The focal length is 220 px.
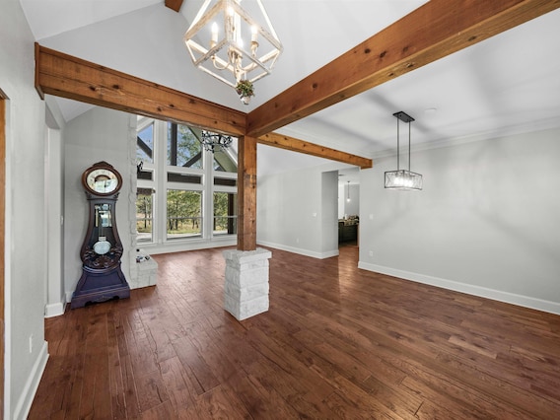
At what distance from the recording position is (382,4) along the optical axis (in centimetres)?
153

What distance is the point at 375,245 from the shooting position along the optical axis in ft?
16.0

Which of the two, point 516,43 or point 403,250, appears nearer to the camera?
point 516,43

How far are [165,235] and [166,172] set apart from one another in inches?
76.2

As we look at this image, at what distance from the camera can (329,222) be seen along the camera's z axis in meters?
6.37

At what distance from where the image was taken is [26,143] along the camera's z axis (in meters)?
1.67

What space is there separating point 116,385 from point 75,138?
3.30 m

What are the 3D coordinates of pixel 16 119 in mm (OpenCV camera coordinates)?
(-1640, -564, 1498)

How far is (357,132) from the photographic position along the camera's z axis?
3.78m

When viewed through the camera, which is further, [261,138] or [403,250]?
[403,250]

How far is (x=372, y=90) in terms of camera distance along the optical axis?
251cm

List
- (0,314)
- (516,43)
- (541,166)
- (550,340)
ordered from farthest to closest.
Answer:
(541,166), (550,340), (516,43), (0,314)

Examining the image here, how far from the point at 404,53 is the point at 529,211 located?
133 inches

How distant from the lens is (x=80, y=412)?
159 cm

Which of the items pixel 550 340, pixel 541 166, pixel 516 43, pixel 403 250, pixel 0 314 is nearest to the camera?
pixel 0 314

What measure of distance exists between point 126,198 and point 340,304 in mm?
3750

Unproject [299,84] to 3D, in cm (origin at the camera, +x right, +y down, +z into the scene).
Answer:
(20, -129, 229)

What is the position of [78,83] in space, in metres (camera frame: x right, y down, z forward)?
(-1.74, -1.10, 2.05)

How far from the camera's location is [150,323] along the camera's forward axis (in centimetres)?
276

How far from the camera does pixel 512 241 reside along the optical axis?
10.5 feet

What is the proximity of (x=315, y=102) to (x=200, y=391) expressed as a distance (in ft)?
8.49

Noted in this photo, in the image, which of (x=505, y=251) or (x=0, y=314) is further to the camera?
(x=505, y=251)

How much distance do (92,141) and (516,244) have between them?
648 cm
